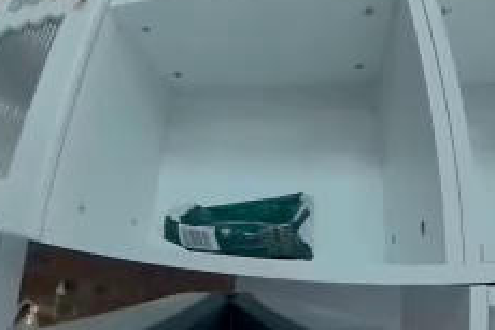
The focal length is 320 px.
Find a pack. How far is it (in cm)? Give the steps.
Location: (242, 225)
Edges: (164, 226), (302, 226)
Span in pixels = 302 - 164 = 138 px
Real span ~ 13.6 cm
Distance = focal length * real span / span in pixels = 320 * 13.6 / 138 = 31.5 cm
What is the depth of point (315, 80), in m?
0.537
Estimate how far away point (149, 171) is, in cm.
52.9
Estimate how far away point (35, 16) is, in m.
0.431
